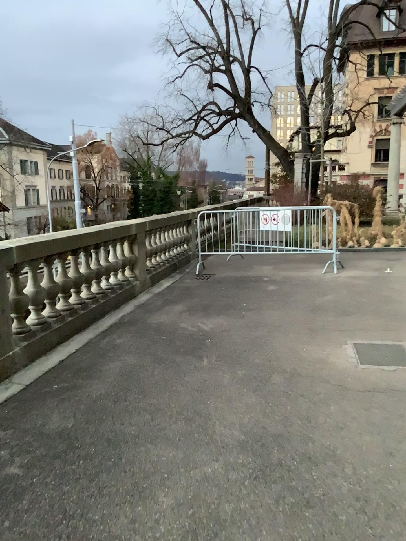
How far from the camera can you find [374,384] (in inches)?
129

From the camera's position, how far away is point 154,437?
8.84 feet

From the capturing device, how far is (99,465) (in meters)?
2.45

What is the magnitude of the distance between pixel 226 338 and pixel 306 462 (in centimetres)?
214

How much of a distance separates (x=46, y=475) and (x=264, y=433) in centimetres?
124

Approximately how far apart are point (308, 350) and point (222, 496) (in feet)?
6.78

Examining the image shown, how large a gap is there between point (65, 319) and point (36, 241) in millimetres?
955

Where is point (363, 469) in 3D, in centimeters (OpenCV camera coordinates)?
(83, 105, 230)

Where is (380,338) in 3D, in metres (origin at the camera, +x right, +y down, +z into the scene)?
(1.68, 0.69, 4.22)

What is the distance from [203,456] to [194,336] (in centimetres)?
214

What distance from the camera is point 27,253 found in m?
3.98

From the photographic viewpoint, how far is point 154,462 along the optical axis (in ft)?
8.02

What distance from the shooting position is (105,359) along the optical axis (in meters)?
4.02

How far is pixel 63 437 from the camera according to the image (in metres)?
2.74

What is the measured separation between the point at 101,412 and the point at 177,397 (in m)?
0.54

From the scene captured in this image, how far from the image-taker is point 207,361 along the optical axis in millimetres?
3891

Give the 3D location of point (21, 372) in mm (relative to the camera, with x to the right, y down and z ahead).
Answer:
(-1517, 901, 3764)

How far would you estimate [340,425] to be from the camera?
2.74 m
